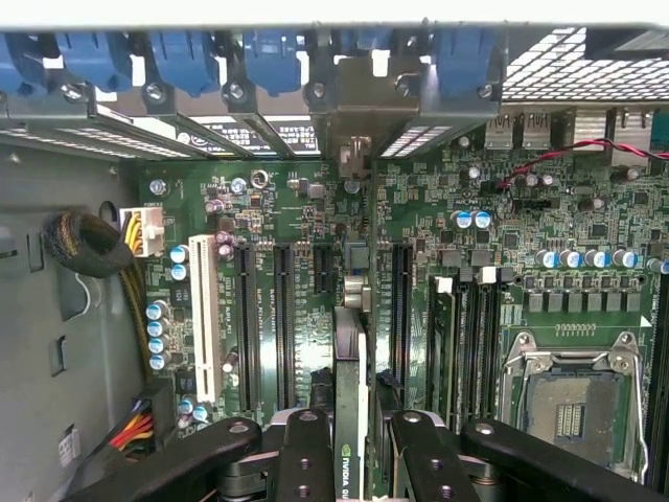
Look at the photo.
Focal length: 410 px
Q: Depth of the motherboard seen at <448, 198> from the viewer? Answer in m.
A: approx. 0.212m
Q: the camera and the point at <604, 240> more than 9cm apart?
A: yes
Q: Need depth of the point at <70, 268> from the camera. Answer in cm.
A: approx. 15.5cm
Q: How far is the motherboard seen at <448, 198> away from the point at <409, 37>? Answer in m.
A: approx. 0.128m
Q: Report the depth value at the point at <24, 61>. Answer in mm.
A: approx. 91mm
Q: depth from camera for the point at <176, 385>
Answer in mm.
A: approx. 222mm
